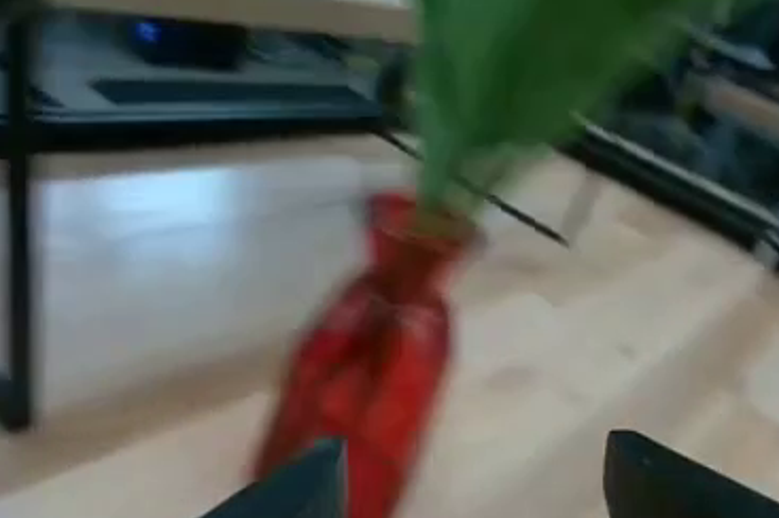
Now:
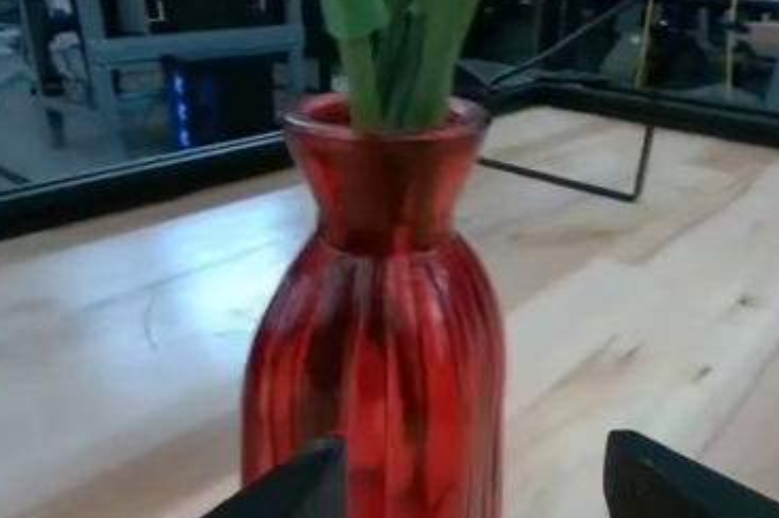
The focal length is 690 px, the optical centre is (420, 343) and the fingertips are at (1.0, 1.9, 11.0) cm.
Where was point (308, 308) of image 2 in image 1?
[342, 326]
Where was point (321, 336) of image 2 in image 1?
[345, 345]
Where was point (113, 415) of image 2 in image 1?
[160, 335]
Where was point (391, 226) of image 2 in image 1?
[411, 285]
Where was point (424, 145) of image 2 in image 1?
[454, 244]
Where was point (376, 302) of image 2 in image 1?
[385, 330]
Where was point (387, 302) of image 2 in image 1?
[393, 333]
